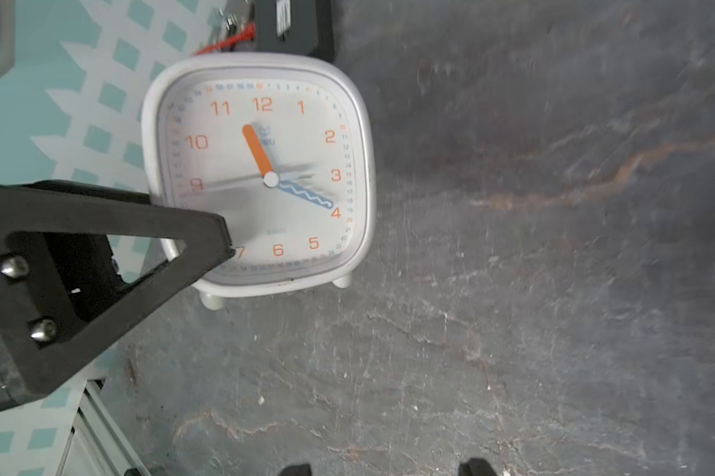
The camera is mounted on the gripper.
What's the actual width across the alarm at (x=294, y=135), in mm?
98
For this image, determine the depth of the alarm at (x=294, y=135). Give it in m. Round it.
0.19
